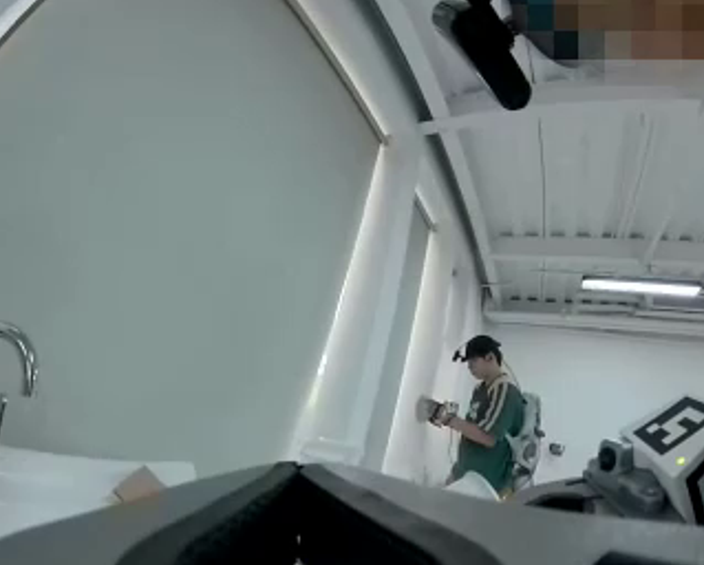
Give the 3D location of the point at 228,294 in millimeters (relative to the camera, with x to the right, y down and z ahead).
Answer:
(-401, 37, 1032)

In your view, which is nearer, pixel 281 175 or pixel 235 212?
pixel 235 212

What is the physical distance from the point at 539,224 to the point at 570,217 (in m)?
0.303

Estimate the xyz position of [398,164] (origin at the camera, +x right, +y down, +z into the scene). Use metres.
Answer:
(0.283, -0.699, 1.950)

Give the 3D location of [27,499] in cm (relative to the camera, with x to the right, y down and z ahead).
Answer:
(-48.4, 33.5, 30.1)

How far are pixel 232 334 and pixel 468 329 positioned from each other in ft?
10.516

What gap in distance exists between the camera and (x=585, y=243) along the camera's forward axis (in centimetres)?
310.9

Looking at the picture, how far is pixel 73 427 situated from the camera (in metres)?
0.581

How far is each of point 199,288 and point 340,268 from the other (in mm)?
837

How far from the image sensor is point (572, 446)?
11.937 ft

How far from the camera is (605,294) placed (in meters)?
3.823

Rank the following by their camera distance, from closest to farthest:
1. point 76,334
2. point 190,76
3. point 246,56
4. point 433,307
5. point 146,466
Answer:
point 146,466, point 76,334, point 190,76, point 246,56, point 433,307

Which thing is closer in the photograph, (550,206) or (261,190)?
(261,190)

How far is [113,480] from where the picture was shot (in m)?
0.466

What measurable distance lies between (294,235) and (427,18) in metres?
1.431

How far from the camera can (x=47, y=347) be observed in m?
0.542

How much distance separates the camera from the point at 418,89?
78.03 inches

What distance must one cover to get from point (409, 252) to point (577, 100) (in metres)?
1.462

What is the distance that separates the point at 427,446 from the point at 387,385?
1.196 metres

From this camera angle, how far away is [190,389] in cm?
90.2

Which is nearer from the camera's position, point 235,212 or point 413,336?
point 235,212

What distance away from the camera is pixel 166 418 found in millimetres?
820

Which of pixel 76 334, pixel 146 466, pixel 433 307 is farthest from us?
pixel 433 307
